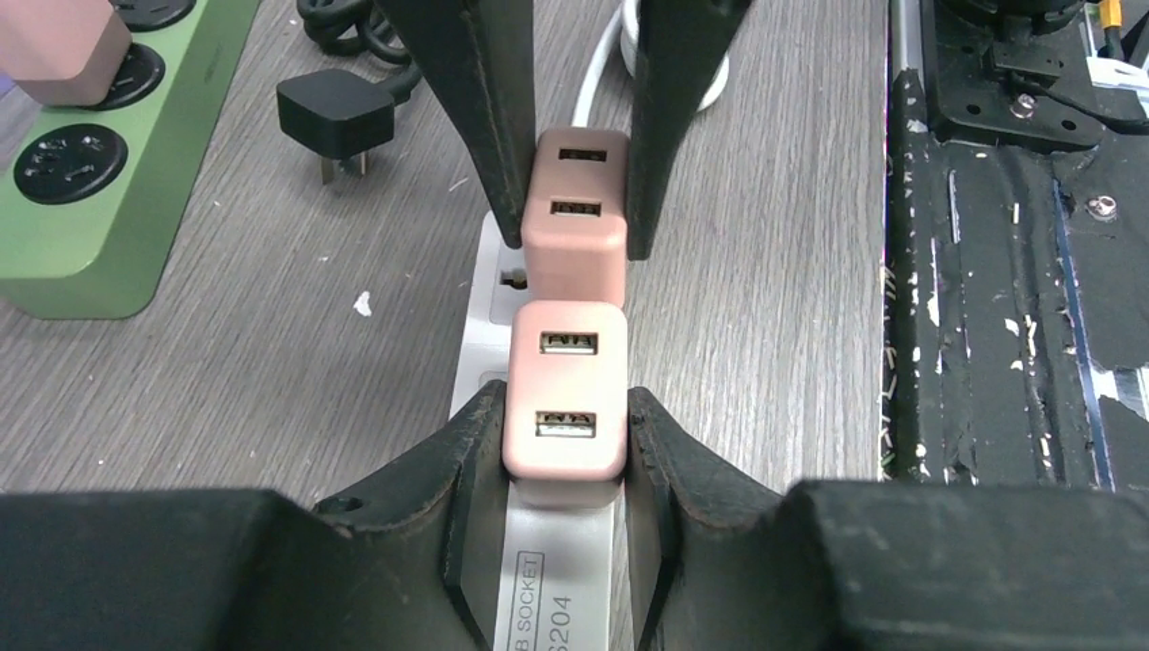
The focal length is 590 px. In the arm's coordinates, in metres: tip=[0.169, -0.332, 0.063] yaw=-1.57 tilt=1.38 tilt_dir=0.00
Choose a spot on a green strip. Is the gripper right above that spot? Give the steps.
Green strip: pixel (83, 204)
Where the gripper would land: (564, 399)
Error right in the image ≈ -0.168 m
Error up in the image ≈ 0.079 m
Image right, in the arm's axes = (cos(yaw), sin(yaw)) = (cos(-1.57), sin(-1.57)) = (0.001, -1.000)
Image up, in the arm's axes = (-sin(yaw), cos(yaw)) = (1.000, 0.001)
Move = error right × image right + error up × image up = -0.168 × (0.001, -1.000) + 0.079 × (1.000, 0.001) = (0.079, 0.168) m
Target = tip + move = (0.169, -0.332) + (0.079, 0.168) = (0.248, -0.164) m
Distance to move = √(0.079² + 0.168²) = 0.186 m
Lined up (within 0.02 m)? 0.186 ≥ 0.02, so no
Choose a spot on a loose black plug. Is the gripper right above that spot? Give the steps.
Loose black plug: pixel (338, 114)
Where the gripper would land: (564, 399)
Error right in the image ≈ -0.082 m
Error up in the image ≈ 0.111 m
Image right, in the arm's axes = (cos(yaw), sin(yaw)) = (cos(-1.57), sin(-1.57)) = (0.001, -1.000)
Image up, in the arm's axes = (-sin(yaw), cos(yaw)) = (1.000, 0.001)
Move = error right × image right + error up × image up = -0.082 × (0.001, -1.000) + 0.111 × (1.000, 0.001) = (0.111, 0.082) m
Target = tip + move = (0.169, -0.332) + (0.111, 0.082) = (0.280, -0.250) m
Distance to move = √(0.111² + 0.082²) = 0.138 m
Lined up (within 0.02 m)? 0.138 ≥ 0.02, so no
